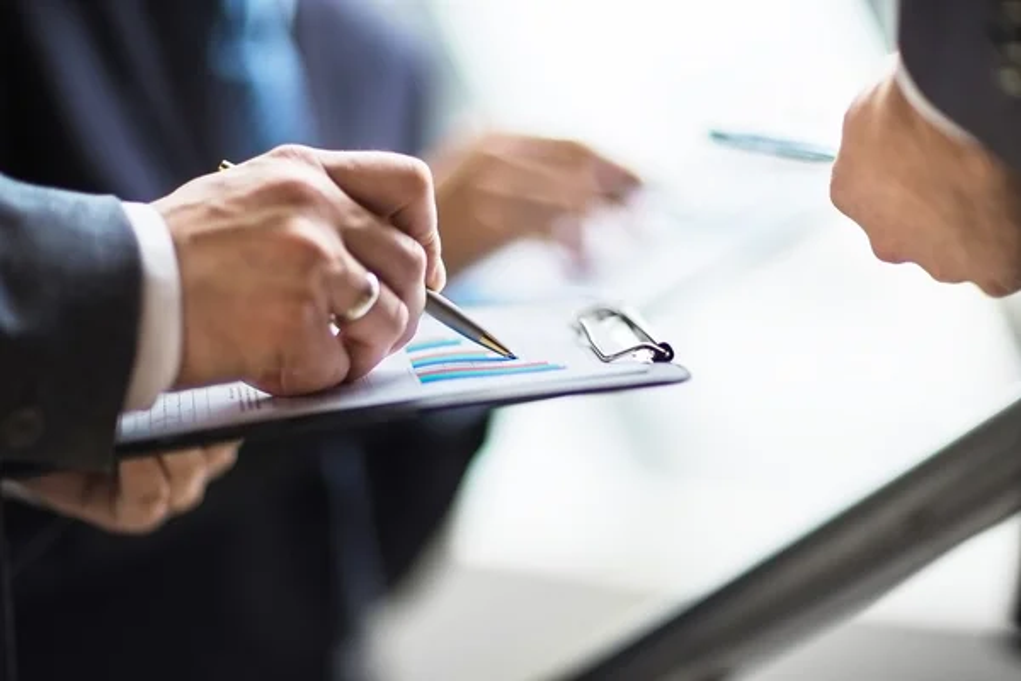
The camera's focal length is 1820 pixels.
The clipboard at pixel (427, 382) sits sixty-eight centimetres from the camera.
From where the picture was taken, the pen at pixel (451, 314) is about seventy-one centimetres away.
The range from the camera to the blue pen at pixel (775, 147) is seventy-nine centimetres.
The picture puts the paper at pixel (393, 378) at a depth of sixty-nine centimetres.
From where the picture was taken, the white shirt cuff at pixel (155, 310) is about sixty-four centimetres away.
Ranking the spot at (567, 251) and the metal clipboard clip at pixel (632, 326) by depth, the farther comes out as the spot at (567, 251).
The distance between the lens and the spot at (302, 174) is sixty-nine centimetres.
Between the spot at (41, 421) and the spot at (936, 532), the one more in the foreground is the spot at (41, 421).
